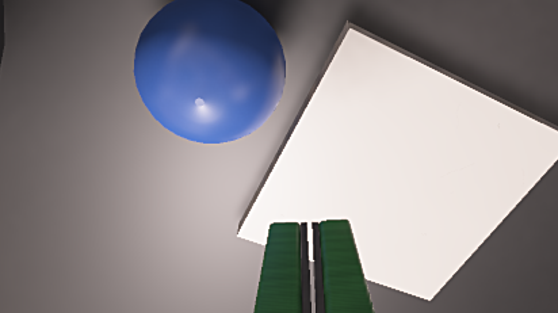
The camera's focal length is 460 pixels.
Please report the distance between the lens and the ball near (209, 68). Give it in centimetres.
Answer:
10.6 cm
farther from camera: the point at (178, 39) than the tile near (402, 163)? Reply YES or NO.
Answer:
NO
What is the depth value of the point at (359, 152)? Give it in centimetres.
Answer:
15.3 cm
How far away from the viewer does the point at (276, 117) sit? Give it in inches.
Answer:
6.1 in
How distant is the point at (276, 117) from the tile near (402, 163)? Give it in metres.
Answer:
0.046 m
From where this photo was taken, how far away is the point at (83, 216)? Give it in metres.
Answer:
0.180 m
